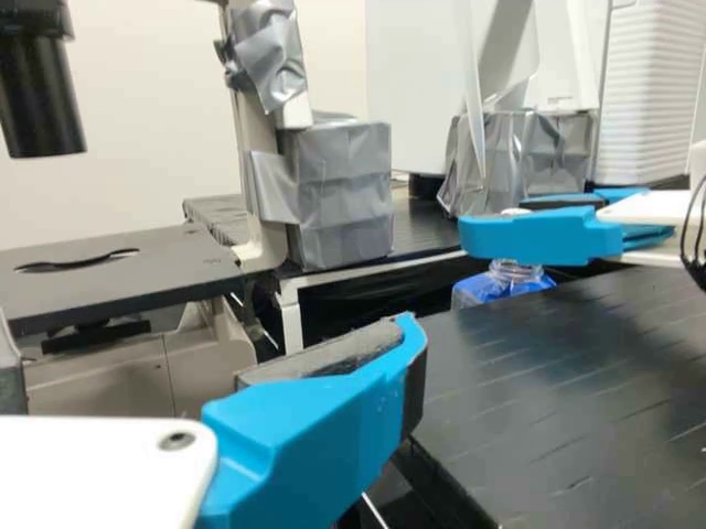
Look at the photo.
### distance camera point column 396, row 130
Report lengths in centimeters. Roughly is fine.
It's 66 centimeters away.

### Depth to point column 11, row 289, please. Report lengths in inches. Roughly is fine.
Approximately 12 inches.

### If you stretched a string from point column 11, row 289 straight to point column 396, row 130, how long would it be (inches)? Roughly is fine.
That's roughly 19 inches.

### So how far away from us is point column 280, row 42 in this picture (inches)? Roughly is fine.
I'd say 13 inches.

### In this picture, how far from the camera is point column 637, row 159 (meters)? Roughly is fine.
The depth is 0.46 meters.

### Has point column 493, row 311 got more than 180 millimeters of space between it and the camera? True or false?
True.

